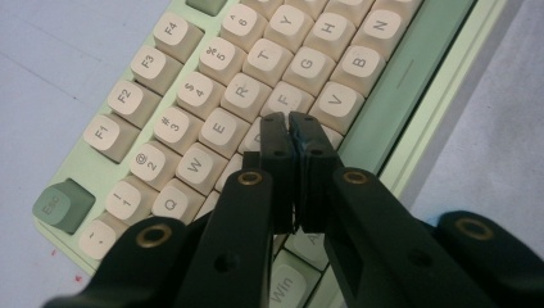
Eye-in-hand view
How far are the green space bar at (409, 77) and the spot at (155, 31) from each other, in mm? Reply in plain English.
In the real scene, the green space bar at (409, 77) and the spot at (155, 31) are separated by 146 millimeters, point to point.
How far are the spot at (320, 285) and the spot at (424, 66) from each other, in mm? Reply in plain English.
In the real scene, the spot at (320, 285) and the spot at (424, 66) are separated by 117 millimeters, point to point.
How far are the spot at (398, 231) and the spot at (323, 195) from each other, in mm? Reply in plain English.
In the real scene, the spot at (398, 231) and the spot at (323, 195) are separated by 33 millimeters, point to point.
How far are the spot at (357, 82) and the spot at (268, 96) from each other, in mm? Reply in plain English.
In the real scene, the spot at (357, 82) and the spot at (268, 96) are separated by 48 millimeters, point to point.
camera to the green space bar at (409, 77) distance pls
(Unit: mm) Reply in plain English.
The distance from the camera to the green space bar at (409, 77) is 140 millimeters.
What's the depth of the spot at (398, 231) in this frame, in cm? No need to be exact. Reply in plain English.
Along the camera's viewing axis, the spot at (398, 231) is 6 centimeters out.
